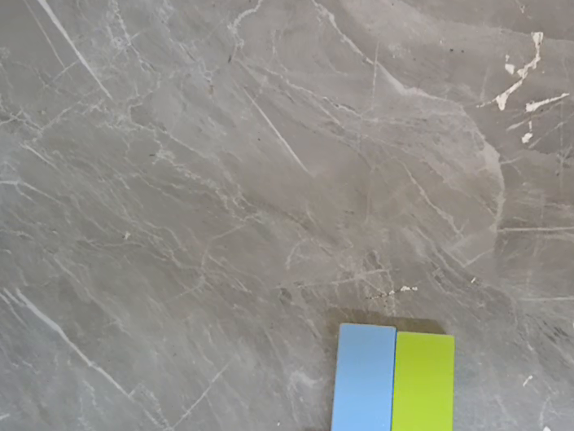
[request] Check whether the distance from the camera to the surface at (x=183, y=14) is below 52 cm. Answer yes or no.
[reply] yes
[request] Work out whether the surface at (x=561, y=202) or the surface at (x=148, y=119) is the more distant one.
[reply] the surface at (x=148, y=119)
[request] If I'm looking through this camera, how far away is the surface at (x=82, y=144)?
[reply] 34.8 cm
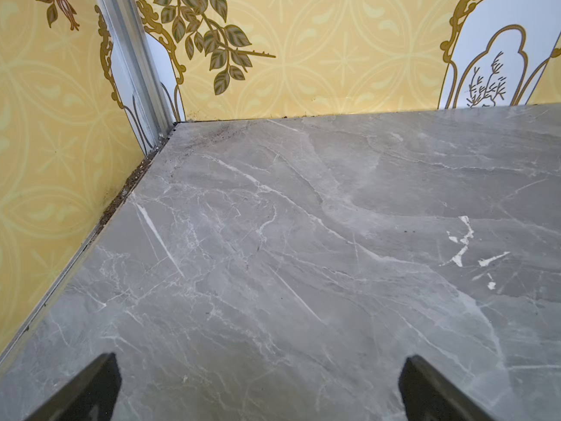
[request] Check whether the distance from the camera to the surface at (x=346, y=4) is below 16 cm. Answer yes or no.
[reply] no
[request] Work out whether the surface at (x=14, y=64) or the surface at (x=501, y=96) is the more distant one.
[reply] the surface at (x=501, y=96)
[request] If I'm looking through this camera, how far away is the surface at (x=279, y=201)?
[reply] 32.4 cm
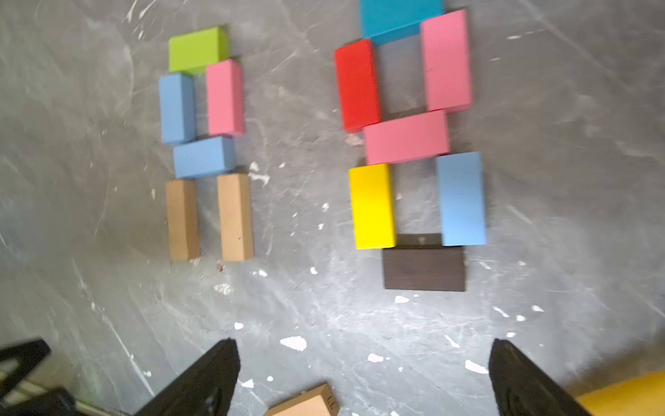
[request] Check whether the distance from the camera to the surface at (x=177, y=329) is below 18 cm. Answer yes or no.
[reply] no
[request] Work out whether the surface at (x=49, y=47) or the surface at (x=161, y=394) is the more distant one.
[reply] the surface at (x=49, y=47)
[request] If I'm looking through this camera, how far away is the surface at (x=578, y=269)?
[reply] 16.5 cm
